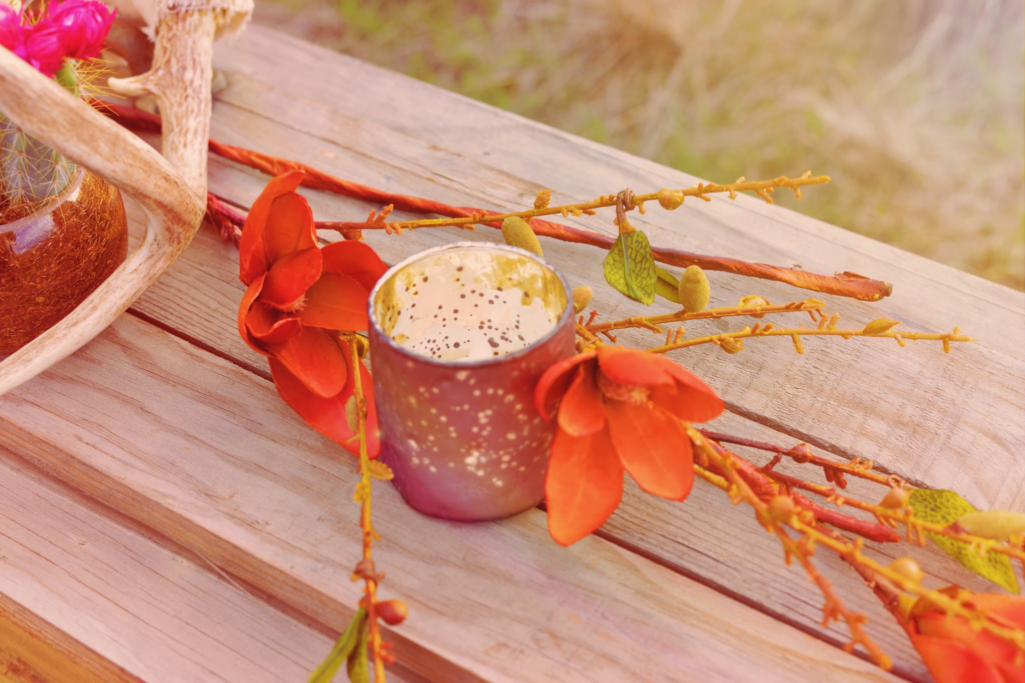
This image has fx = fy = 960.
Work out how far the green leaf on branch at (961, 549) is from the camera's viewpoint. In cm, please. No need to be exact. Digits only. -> 31
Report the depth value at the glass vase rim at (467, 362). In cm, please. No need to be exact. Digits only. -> 30
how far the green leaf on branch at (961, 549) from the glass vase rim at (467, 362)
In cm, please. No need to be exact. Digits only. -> 17
